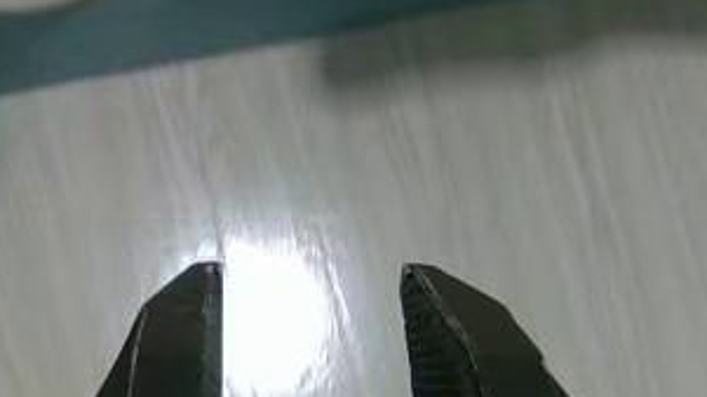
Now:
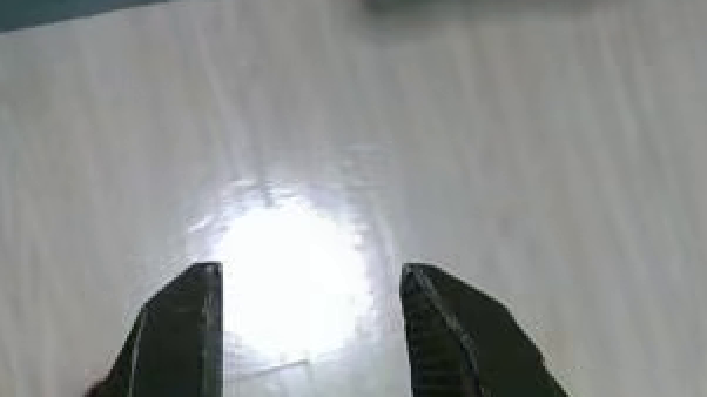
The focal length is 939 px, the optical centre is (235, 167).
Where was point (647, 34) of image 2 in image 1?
[599, 107]
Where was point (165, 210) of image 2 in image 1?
[124, 279]
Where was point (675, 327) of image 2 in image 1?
[625, 396]
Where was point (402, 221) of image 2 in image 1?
[359, 290]
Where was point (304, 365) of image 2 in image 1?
out of view
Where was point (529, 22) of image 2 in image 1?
[485, 94]
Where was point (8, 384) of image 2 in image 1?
out of view
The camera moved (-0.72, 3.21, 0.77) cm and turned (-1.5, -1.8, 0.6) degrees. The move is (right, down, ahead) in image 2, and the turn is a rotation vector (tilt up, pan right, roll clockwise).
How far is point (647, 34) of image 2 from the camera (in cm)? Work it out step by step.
Same point in image 1: (599, 107)
Lens distortion: small
Corrected for the turn = (599, 107) rotated by (1.5, 1.8, -0.6) degrees = (633, 77)
Shift in y = 77 − 34 = 43 px
Pixels from centre = 77 − 167 = -90 px
Depth = (focal length × move down − pixels from centre × move ahead) / shift = (939 × 3.21 − (-90) × 0.77) / 43 = (3014.19 − (-69.3)) / 43 = 3083.49 / 43 = 71.7 cm
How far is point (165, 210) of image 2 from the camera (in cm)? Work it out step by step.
Same point in image 1: (124, 279)
Lens distortion: small
Corrected for the turn = (124, 279) rotated by (1.5, 1.8, -0.6) degrees = (155, 255)
Shift in y = 255 − 210 = 45 px
Pixels from centre = 255 − 167 = 88 px
Depth = (focal length × move down − pixels from centre × move ahead) / shift = (939 × 3.21 − 88 × 0.77) / 45 = (3014.19 − 67.76) / 45 = 2946.43 / 45 = 65.5 cm
